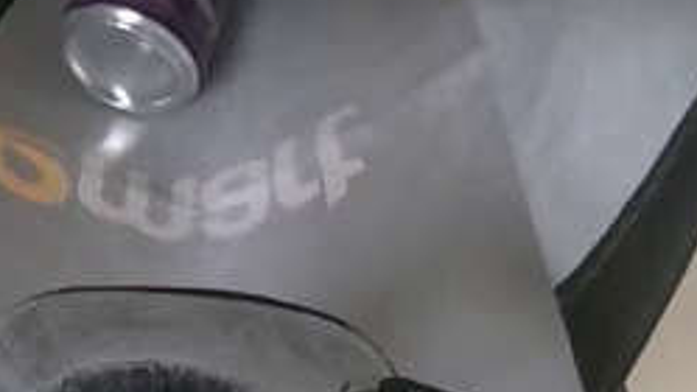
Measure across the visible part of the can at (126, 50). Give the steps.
True size ≈ 5.7 cm
Edges: (62, 50), (216, 50)
Apparent size = 216 - 62 = 154 px
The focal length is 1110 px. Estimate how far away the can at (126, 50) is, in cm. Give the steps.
Distance = focal length · true size / apparent size = 1110 · 5.7 / 154 = 41.1 cm
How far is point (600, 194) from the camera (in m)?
0.18
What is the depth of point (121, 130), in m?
0.42
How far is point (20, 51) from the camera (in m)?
0.42
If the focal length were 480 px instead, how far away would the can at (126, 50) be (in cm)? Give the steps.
Distance = focal length · true size / apparent size = 480 · 5.7 / 154 = 17.8 cm
